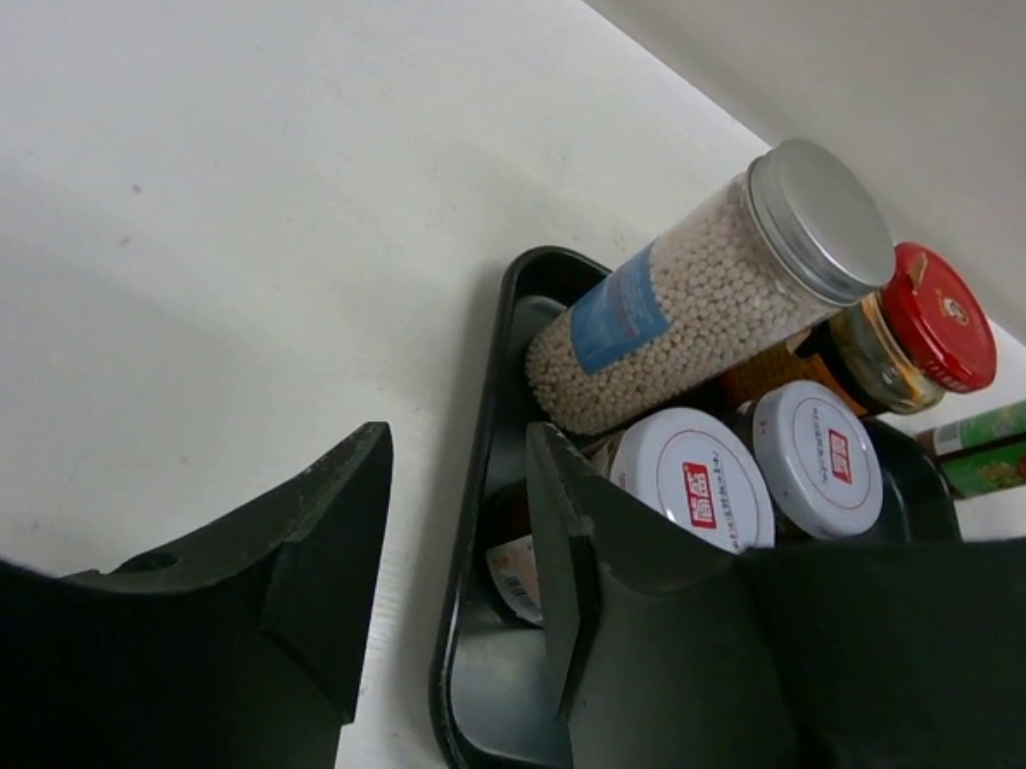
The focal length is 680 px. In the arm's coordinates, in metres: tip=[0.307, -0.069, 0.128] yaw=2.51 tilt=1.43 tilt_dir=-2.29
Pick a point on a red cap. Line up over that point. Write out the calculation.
Red cap: at (937, 320)
Where the gripper would land: (293, 552)
Gap right in the picture: about 0.194 m
Gap up in the picture: about 0.081 m
Picture right, in the arm's axes = (cos(yaw), sin(yaw)) = (cos(2.51), sin(2.51)) = (-0.807, 0.590)
Picture up, in the arm's axes = (-sin(yaw), cos(yaw)) = (-0.590, -0.807)
Move = gap right * picture right + gap up * picture up = 0.194 * (-0.807, 0.590) + 0.081 * (-0.590, -0.807) = (-0.204, 0.049) m
Goal = tip + move = (0.307, -0.069) + (-0.204, 0.049) = (0.103, -0.020) m
Length of the move = sqrt((-0.204)^2 + 0.049^2) = 0.210 m
Lined up before moving (within 0.02 m)? 0.210 >= 0.02, so no
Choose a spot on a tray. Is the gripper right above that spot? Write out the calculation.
Tray: at (493, 704)
Where the gripper would land: (293, 552)
Gap right in the picture: about 0.082 m
Gap up in the picture: about -0.046 m
Picture right, in the arm's axes = (cos(yaw), sin(yaw)) = (cos(2.51), sin(2.51)) = (-0.807, 0.590)
Picture up, in the arm's axes = (-sin(yaw), cos(yaw)) = (-0.590, -0.807)
Move = gap right * picture right + gap up * picture up = 0.082 * (-0.807, 0.590) + (-0.046) * (-0.590, -0.807) = (-0.039, 0.086) m
Goal = tip + move = (0.307, -0.069) + (-0.039, 0.086) = (0.268, 0.017) m
Length of the move = sqrt((-0.039)^2 + 0.086^2) = 0.094 m
Lined up (within 0.02 m)? 0.094 >= 0.02, so no
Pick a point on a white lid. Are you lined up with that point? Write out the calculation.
White lid: at (681, 462)
Where the gripper would land: (293, 552)
Gap right in the picture: about 0.091 m
Gap up in the picture: about 0.018 m
Picture right, in the arm's axes = (cos(yaw), sin(yaw)) = (cos(2.51), sin(2.51)) = (-0.807, 0.590)
Picture up, in the arm's axes = (-sin(yaw), cos(yaw)) = (-0.590, -0.807)
Move = gap right * picture right + gap up * picture up = 0.091 * (-0.807, 0.590) + 0.018 * (-0.590, -0.807) = (-0.084, 0.039) m
Goal = tip + move = (0.307, -0.069) + (-0.084, 0.039) = (0.223, -0.030) m
Length of the move = sqrt((-0.084)^2 + 0.039^2) = 0.093 m
Lined up (within 0.02 m)? 0.093 >= 0.02, so no
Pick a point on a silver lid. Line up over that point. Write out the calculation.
Silver lid: at (819, 216)
Where the gripper would land: (293, 552)
Gap right in the picture: about 0.107 m
Gap up in the picture: about 0.084 m
Picture right, in the arm's axes = (cos(yaw), sin(yaw)) = (cos(2.51), sin(2.51)) = (-0.807, 0.590)
Picture up, in the arm's axes = (-sin(yaw), cos(yaw)) = (-0.590, -0.807)
Move = gap right * picture right + gap up * picture up = 0.107 * (-0.807, 0.590) + 0.084 * (-0.590, -0.807) = (-0.136, -0.005) m
Goal = tip + move = (0.307, -0.069) + (-0.136, -0.005) = (0.171, -0.074) m
Length of the move = sqrt((-0.136)^2 + (-0.005)^2) = 0.136 m
Lined up before moving (within 0.02 m)? 0.136 >= 0.02, so no
